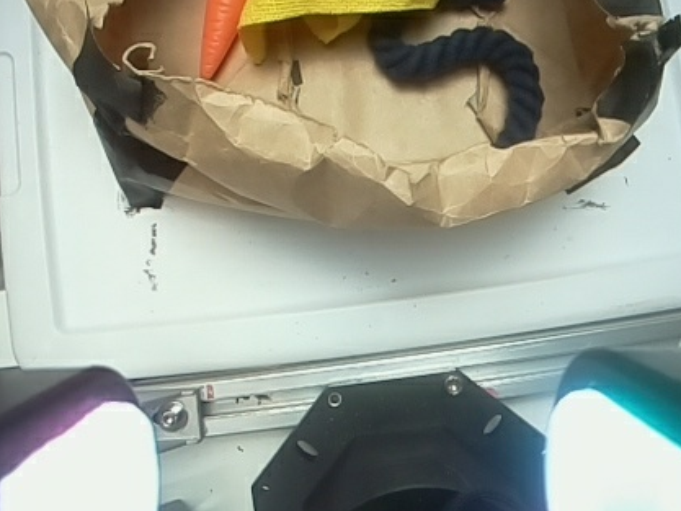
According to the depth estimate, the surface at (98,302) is 0.305m from the camera.
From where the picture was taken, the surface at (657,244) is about 0.305m away.
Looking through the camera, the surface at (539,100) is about 0.284m away.
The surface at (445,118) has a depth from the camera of 0.297m.
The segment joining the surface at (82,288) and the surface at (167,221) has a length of 0.062m.
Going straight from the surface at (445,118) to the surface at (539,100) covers 0.051m.
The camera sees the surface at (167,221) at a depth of 0.304m.
